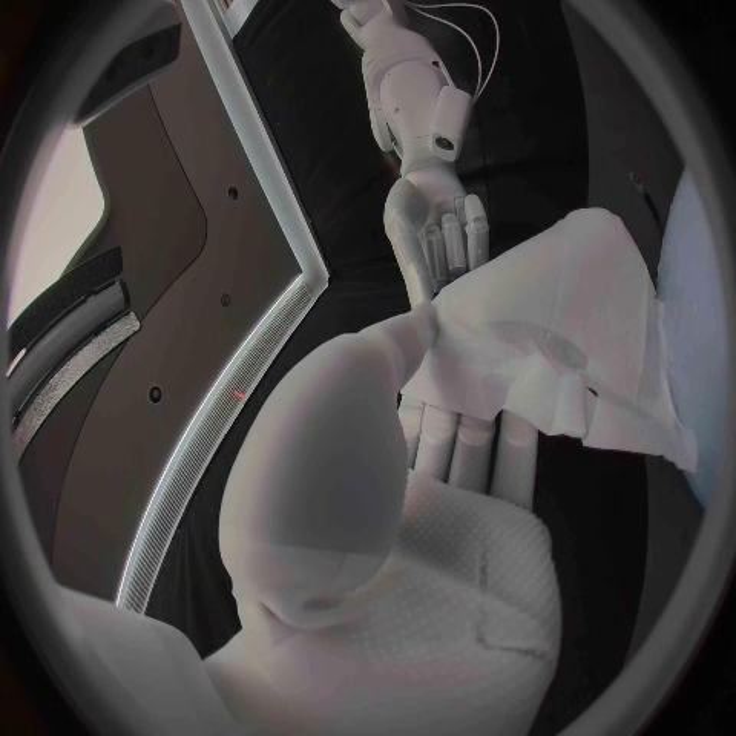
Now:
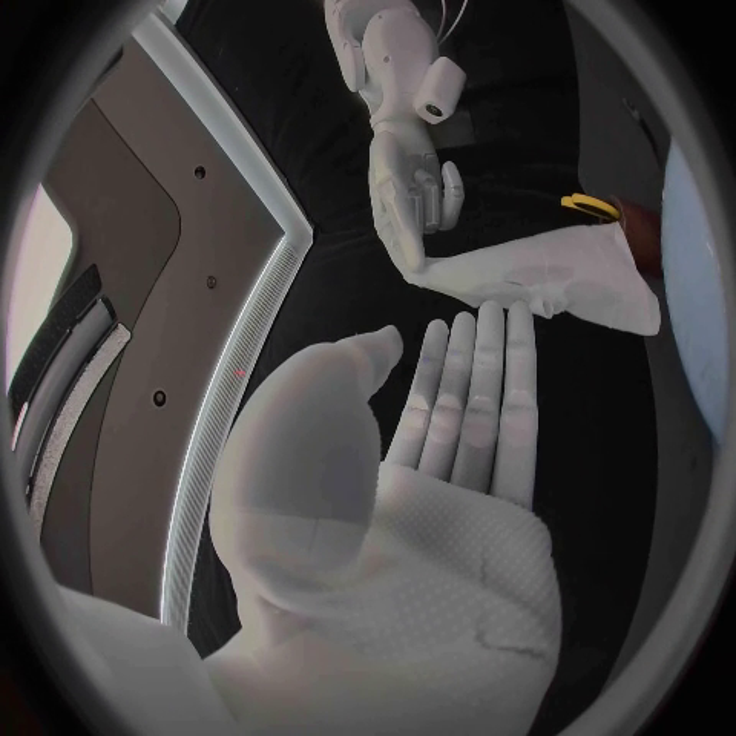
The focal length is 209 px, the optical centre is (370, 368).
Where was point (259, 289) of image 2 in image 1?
[270, 318]
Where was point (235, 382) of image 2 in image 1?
[232, 401]
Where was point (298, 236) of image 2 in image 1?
[314, 278]
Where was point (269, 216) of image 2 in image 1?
[289, 253]
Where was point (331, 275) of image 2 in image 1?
[340, 322]
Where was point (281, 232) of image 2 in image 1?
[299, 270]
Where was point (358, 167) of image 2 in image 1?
[378, 224]
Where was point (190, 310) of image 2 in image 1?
[201, 320]
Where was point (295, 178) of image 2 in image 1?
[319, 222]
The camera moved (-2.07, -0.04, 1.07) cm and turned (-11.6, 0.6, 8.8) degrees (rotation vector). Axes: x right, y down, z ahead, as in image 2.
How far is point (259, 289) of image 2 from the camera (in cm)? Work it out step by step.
Same point in image 1: (270, 318)
Lens distortion: too large to triangulate
Estimated depth ~ 126.8 cm
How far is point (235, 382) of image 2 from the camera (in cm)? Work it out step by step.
Same point in image 1: (232, 401)
Lens distortion: too large to triangulate
Estimated depth ~ 121.8 cm
